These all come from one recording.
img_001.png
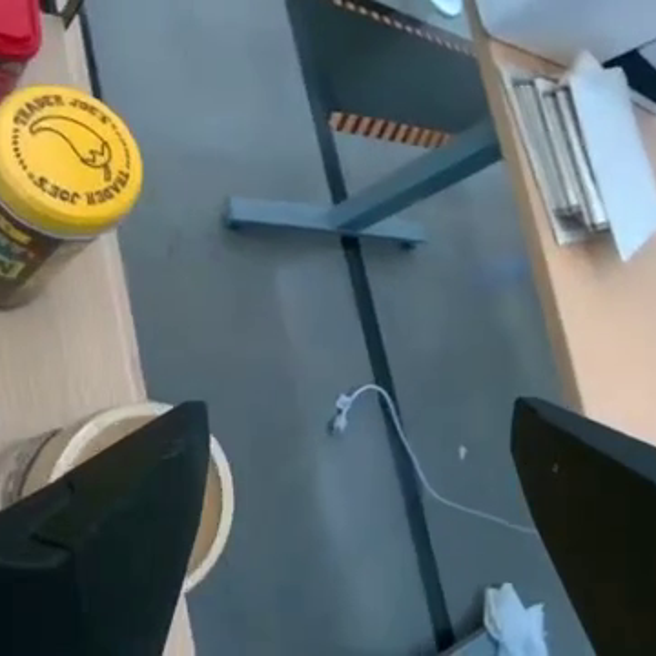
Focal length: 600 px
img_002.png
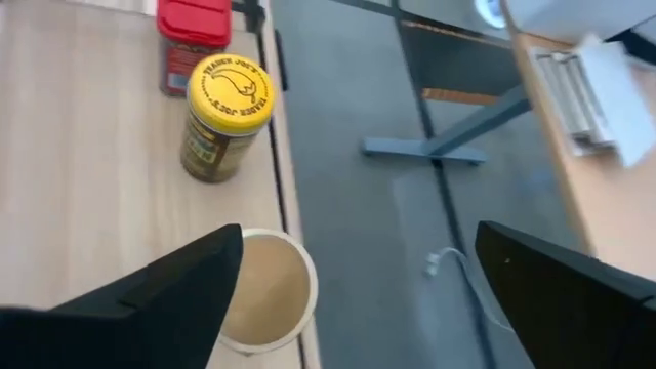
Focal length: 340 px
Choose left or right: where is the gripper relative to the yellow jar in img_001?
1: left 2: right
2
